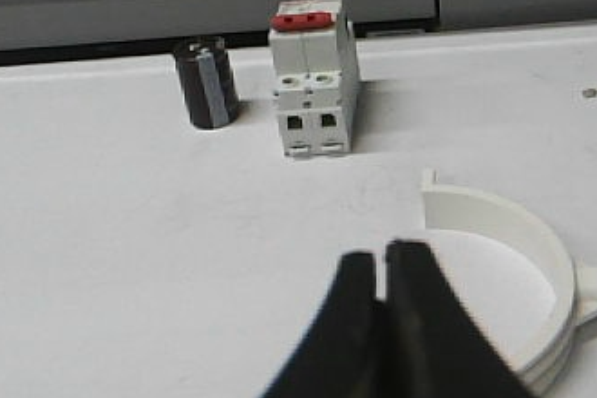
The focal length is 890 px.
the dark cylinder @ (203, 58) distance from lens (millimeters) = 488
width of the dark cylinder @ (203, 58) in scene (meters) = 0.028
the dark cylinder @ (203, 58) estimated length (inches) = 2.0
